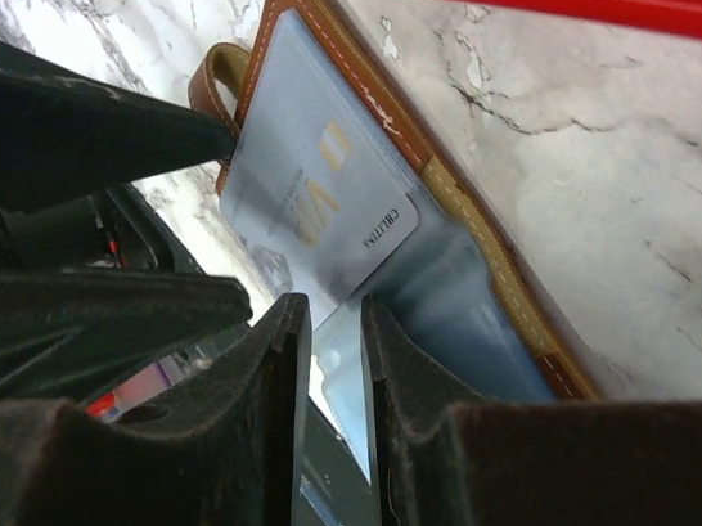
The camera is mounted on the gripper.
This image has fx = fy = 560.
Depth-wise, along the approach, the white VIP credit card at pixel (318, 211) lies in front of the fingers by 1.7cm.
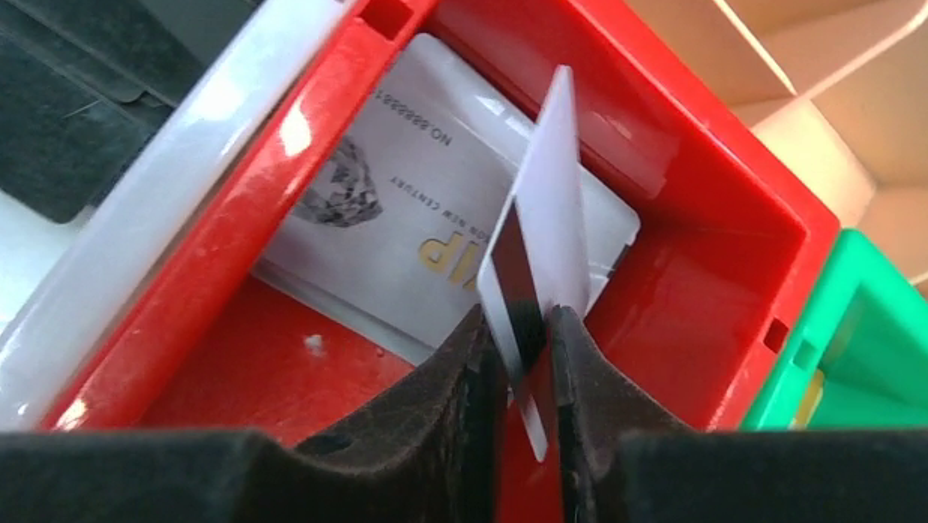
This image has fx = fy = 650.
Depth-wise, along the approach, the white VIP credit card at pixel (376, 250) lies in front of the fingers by 2.8cm.
